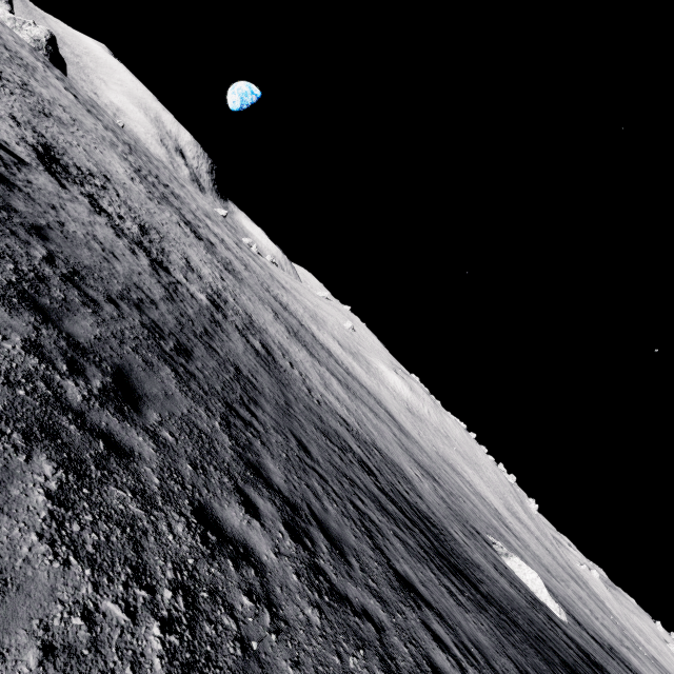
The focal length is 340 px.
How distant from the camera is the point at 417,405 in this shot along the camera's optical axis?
7444 cm

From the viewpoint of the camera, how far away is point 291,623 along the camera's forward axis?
3383mm

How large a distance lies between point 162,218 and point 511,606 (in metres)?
33.5

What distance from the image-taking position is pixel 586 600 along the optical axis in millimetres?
55875

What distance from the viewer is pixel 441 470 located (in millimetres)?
45656

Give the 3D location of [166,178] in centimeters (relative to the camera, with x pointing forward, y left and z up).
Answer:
(7438, 3754, 3498)

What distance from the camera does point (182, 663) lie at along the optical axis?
228cm

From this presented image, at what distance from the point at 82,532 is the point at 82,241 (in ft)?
34.7

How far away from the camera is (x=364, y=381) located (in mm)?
58094

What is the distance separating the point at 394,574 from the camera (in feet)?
22.0

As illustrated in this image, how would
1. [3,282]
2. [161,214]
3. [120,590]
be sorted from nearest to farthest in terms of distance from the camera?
[120,590] < [3,282] < [161,214]

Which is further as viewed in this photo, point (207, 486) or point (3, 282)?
point (3, 282)

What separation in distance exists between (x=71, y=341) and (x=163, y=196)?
1771 inches

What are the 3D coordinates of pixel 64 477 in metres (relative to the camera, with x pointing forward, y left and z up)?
(2.81, 2.27, -1.17)

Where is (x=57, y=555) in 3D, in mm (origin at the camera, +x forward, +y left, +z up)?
(2256, 1872, -1463)

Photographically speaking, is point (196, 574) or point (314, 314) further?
point (314, 314)

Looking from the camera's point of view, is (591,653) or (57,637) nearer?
(57,637)

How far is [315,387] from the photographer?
75.5 ft

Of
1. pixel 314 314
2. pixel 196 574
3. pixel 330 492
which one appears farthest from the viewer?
pixel 314 314

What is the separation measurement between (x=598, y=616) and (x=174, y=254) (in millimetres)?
78268

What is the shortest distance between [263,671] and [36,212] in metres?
11.5

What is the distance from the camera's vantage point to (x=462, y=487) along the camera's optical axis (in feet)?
165

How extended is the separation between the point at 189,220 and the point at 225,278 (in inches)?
744
